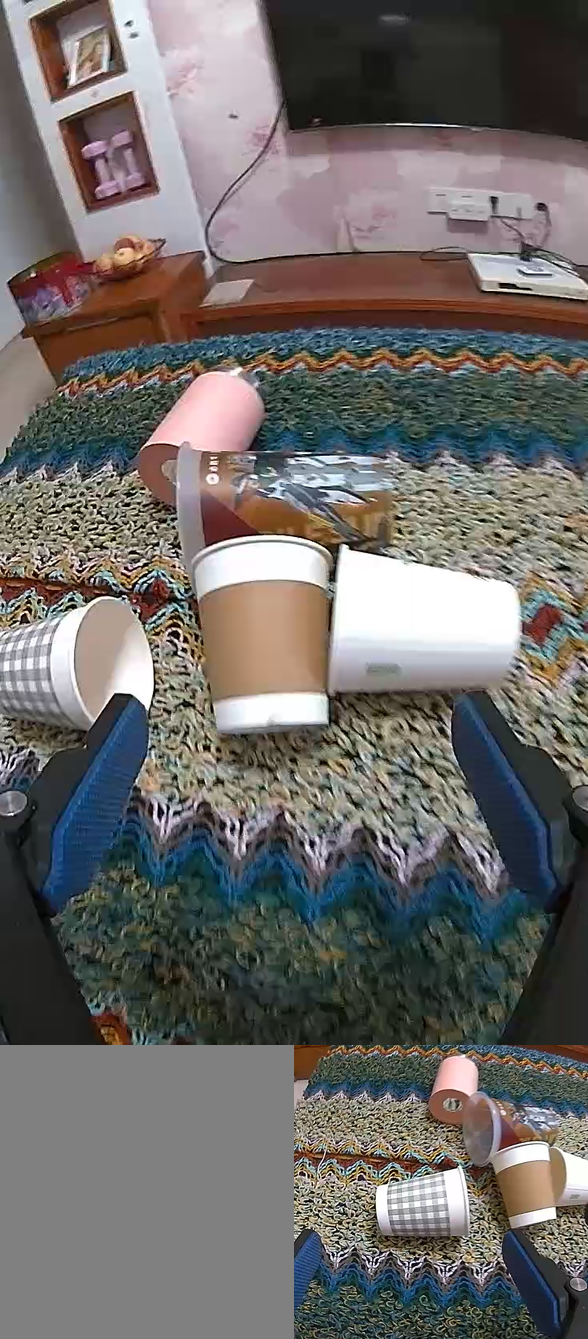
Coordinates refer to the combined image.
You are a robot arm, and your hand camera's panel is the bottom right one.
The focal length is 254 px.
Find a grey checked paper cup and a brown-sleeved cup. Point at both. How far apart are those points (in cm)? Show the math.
Grey checked paper cup: at (423, 1203), depth ≈ 22.3 cm
Brown-sleeved cup: at (526, 1183), depth ≈ 23.8 cm
Offset in the image plane ≈ 10.7 cm
Depth offset = 23.8 − 22.3 = 1.5 cm
Straight-line distance = √(offset in the image plane² + depth offset²) = √(10.7² + 1.5²) = 10.8 cm
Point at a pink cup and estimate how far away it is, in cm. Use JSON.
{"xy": [453, 1084], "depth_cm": 31.4}
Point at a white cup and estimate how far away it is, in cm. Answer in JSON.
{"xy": [579, 1179], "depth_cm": 23.4}
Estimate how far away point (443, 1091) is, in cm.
31.3
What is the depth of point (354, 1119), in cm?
36.2
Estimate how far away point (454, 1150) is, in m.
0.331
